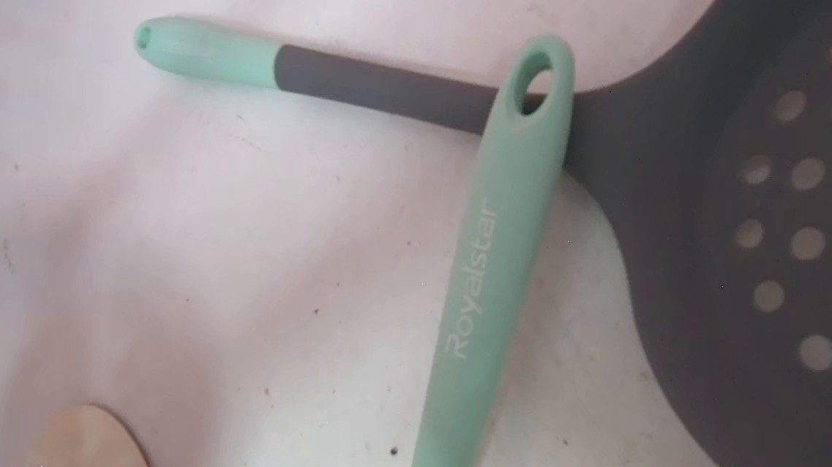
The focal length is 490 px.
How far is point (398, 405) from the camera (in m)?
0.16
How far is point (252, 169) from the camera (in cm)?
19.9
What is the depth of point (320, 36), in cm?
18.6
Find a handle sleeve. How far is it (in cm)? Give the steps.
Position in the image: (489, 272)
Edge pixels: (453, 265), (526, 285)
Size in pixels = √((526 - 453)² + (285 - 265)²) = 76 px
Real size ≈ 1.8 cm
Depth = focal length × real size / size in pixels = 490 × 1.8 / 76 = 11.6 cm
